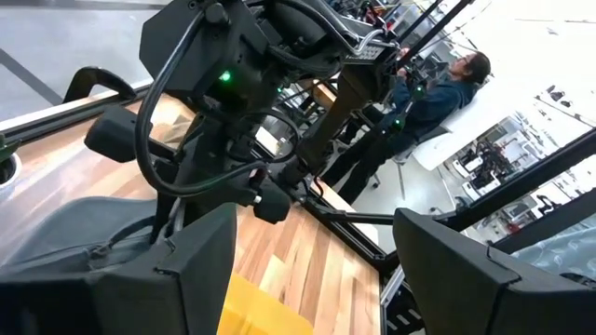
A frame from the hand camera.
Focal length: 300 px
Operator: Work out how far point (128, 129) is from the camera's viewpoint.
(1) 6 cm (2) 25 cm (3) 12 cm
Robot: 2
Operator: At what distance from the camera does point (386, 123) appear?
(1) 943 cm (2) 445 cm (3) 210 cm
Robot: 3
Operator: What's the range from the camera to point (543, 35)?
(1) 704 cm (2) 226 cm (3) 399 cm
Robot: 3
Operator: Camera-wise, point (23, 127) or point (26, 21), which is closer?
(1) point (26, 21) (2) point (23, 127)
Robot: 2
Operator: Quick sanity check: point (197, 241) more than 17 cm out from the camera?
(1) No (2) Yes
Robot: 1
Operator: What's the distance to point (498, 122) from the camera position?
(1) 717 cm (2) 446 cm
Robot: 2
